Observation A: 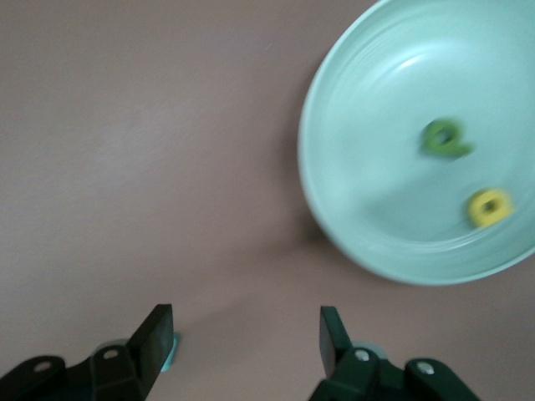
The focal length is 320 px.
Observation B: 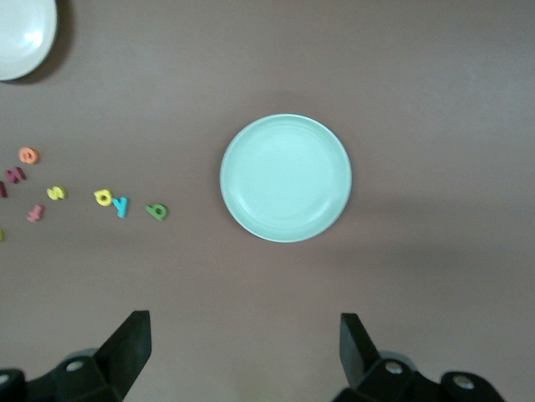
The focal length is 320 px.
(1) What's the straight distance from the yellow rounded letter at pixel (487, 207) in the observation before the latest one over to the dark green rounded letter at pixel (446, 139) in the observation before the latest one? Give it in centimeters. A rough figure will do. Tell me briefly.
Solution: Best guess: 6 cm.
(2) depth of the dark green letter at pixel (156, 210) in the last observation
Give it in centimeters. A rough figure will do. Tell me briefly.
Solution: That's 54 cm.
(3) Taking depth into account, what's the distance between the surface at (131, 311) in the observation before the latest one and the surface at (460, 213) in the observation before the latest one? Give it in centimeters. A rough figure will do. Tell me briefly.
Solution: About 27 cm apart.
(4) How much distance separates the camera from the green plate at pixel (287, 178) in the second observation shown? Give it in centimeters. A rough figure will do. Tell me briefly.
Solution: Maybe 51 cm.
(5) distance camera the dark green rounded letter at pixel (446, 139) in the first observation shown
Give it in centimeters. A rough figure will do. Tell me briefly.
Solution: I'd say 23 cm.
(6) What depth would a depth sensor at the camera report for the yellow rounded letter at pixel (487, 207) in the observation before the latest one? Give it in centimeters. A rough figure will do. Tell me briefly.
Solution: It's 24 cm away.
